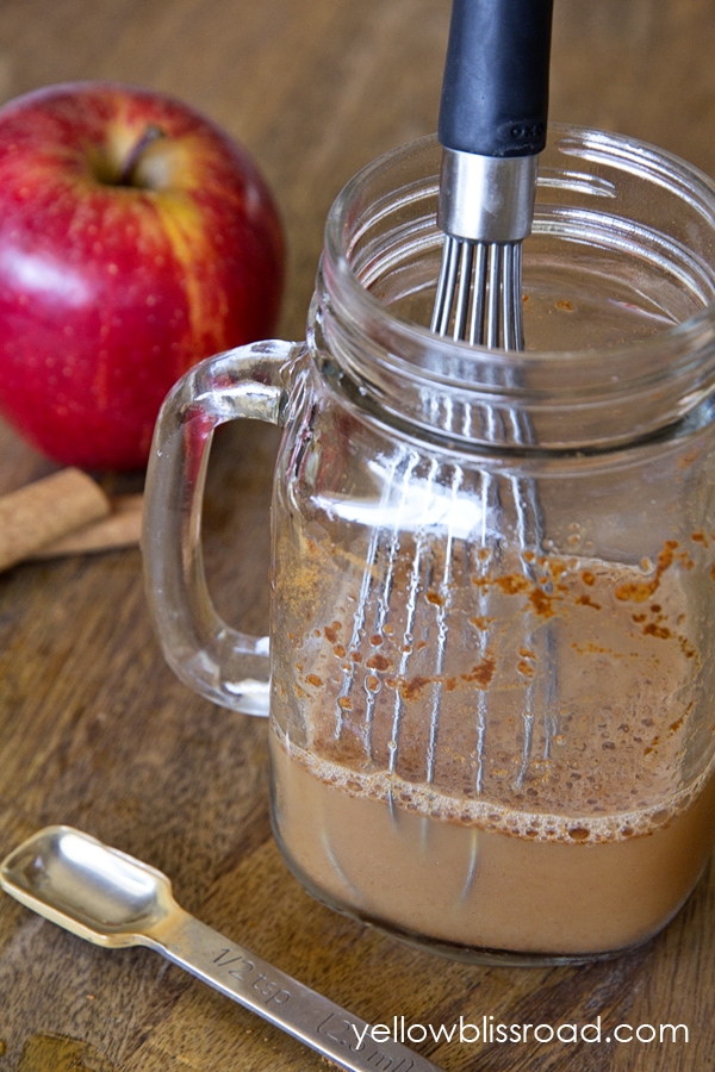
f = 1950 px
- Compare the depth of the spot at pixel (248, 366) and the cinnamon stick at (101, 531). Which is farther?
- the cinnamon stick at (101, 531)
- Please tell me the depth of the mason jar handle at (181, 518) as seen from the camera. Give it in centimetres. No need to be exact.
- I'd say 32 cm.
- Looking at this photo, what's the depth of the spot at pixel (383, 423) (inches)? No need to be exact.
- The spot at pixel (383, 423) sits about 11 in away.
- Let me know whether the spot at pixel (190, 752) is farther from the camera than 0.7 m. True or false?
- false
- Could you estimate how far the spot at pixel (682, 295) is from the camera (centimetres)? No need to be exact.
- It's 31 cm away.
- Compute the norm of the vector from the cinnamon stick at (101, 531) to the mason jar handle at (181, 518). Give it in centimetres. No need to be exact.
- It's about 7 cm.
